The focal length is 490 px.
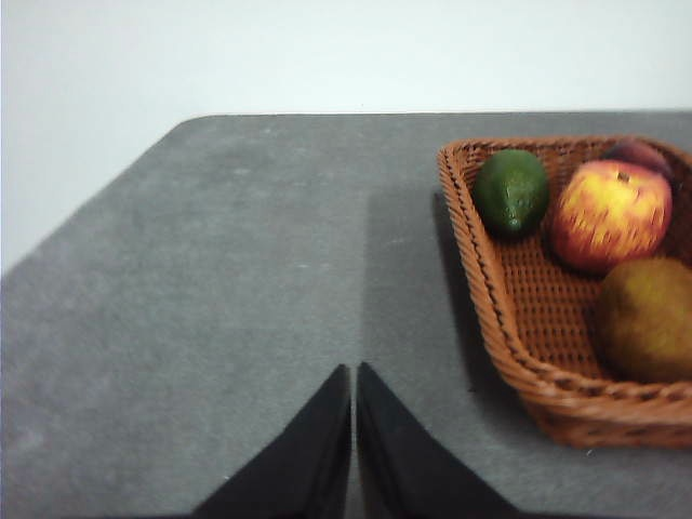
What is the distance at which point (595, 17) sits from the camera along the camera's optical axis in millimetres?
628

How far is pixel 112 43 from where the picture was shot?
656 millimetres

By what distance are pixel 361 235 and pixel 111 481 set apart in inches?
9.86

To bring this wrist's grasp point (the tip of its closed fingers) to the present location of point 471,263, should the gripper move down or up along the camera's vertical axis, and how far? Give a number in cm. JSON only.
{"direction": "up", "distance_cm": 2.8}

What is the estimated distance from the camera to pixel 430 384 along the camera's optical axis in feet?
0.889

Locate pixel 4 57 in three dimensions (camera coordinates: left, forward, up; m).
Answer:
(0.475, 0.665, 0.275)

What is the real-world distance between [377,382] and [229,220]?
1.149 ft

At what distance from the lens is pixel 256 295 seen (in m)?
0.341

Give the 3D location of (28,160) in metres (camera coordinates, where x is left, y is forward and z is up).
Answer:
(0.493, 0.747, 0.151)

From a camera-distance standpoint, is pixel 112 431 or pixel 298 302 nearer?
pixel 112 431

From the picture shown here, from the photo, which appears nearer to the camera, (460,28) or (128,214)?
(128,214)

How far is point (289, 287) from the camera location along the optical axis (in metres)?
0.349

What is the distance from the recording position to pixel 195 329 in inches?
12.29

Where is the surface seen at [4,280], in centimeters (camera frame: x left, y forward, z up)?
(25.4, 35.9, -1.5)

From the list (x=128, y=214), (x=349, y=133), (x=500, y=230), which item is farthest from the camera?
(x=349, y=133)

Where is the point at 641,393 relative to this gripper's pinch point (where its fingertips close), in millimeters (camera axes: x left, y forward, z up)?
(-108, 64, -21)

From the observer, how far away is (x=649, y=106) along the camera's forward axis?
0.693m

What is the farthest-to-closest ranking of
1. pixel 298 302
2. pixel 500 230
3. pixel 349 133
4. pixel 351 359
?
pixel 349 133 > pixel 500 230 > pixel 298 302 > pixel 351 359

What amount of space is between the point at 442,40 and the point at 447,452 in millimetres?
657

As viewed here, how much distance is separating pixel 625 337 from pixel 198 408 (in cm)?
22.1

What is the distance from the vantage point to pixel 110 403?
26.2 cm

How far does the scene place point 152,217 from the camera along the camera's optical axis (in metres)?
0.440

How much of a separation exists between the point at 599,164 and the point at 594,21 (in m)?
0.413

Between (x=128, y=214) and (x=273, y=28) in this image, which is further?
(x=273, y=28)

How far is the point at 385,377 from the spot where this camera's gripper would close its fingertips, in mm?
157

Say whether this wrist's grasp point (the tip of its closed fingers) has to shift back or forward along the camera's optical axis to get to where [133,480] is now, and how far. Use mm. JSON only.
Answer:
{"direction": "forward", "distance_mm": 101}

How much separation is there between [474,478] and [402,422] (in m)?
0.019
